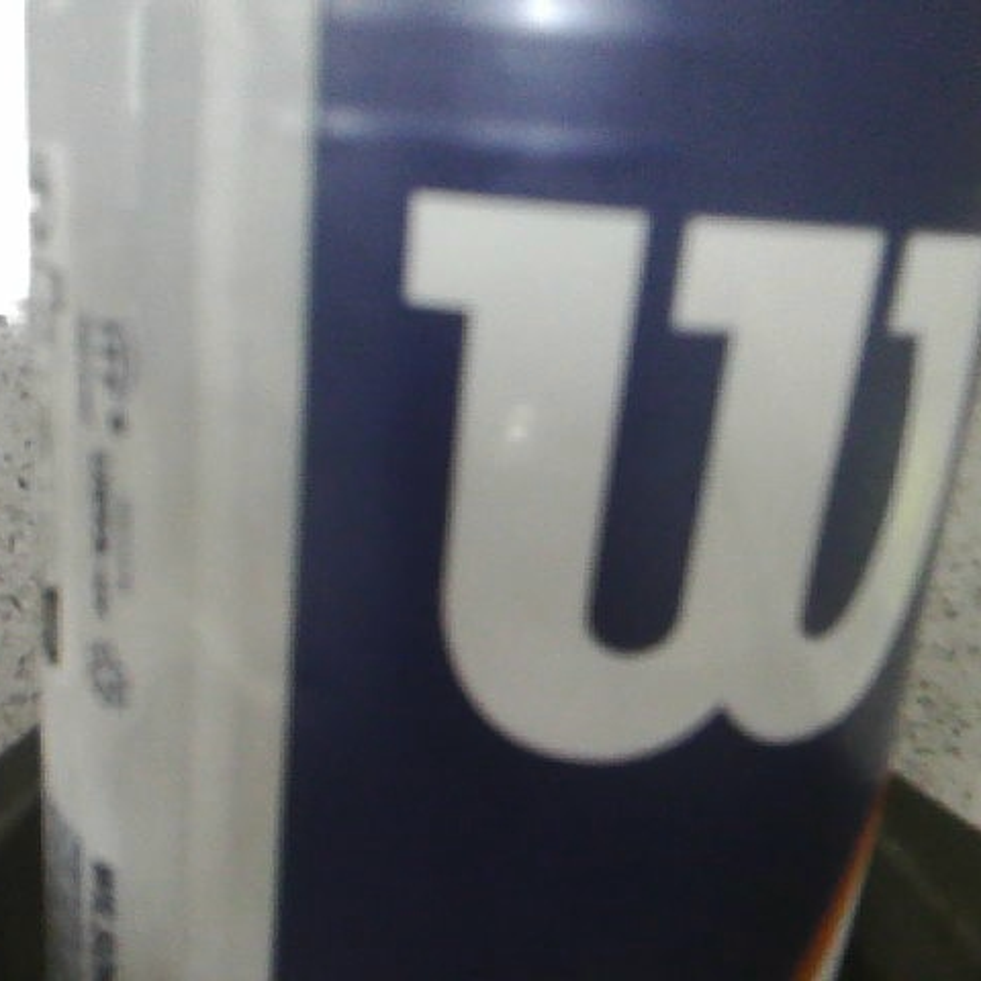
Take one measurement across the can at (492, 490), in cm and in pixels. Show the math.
Actual size ~ 5.3 cm
Opposite edges: (54, 490), (945, 490)
Apparent size = 945 - 54 = 891 px
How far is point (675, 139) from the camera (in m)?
0.047
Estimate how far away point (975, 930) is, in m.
0.065
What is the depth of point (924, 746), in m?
0.182
